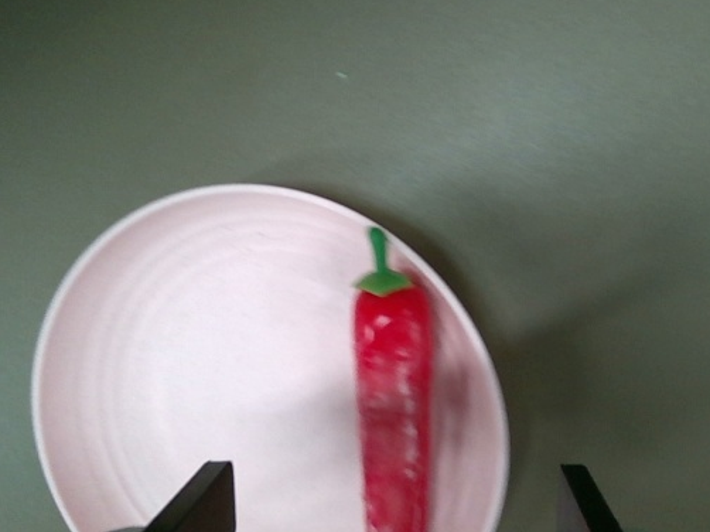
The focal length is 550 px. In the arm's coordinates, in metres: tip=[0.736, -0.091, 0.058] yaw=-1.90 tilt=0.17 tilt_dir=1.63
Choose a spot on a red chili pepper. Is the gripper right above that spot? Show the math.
Red chili pepper: pixel (392, 314)
Where the gripper would land: (422, 418)
Offset right in the picture ≈ -0.009 m
Offset up in the picture ≈ 0.041 m
Picture right, in the arm's axes = (cos(yaw), sin(yaw)) = (cos(-1.90), sin(-1.90)) = (-0.323, -0.946)
Picture up, in the arm's axes = (-sin(yaw), cos(yaw)) = (0.946, -0.323)
Move = offset right × picture right + offset up × picture up = -0.009 × (-0.323, -0.946) + 0.041 × (0.946, -0.323) = (0.042, -0.005) m
Goal = tip + move = (0.736, -0.091) + (0.042, -0.005) = (0.778, -0.096) m
Length of the move = √(0.042² + (-0.005)²) = 0.042 m
Lined up (within 0.02 m)? 0.042 ≥ 0.02, so no
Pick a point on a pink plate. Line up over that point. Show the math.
Pink plate: pixel (194, 340)
Where the gripper would land: (422, 418)
Offset right in the picture ≈ -0.104 m
Offset up in the picture ≈ 0.022 m
Picture right, in the arm's axes = (cos(yaw), sin(yaw)) = (cos(-1.90), sin(-1.90)) = (-0.323, -0.946)
Picture up, in the arm's axes = (-sin(yaw), cos(yaw)) = (0.946, -0.323)
Move = offset right × picture right + offset up × picture up = -0.104 × (-0.323, -0.946) + 0.022 × (0.946, -0.323) = (0.054, 0.091) m
Goal = tip + move = (0.736, -0.091) + (0.054, 0.091) = (0.790, 0.000) m
Length of the move = √(0.054² + 0.091²) = 0.106 m
Lined up before moving (within 0.02 m)? 0.106 ≥ 0.02, so no
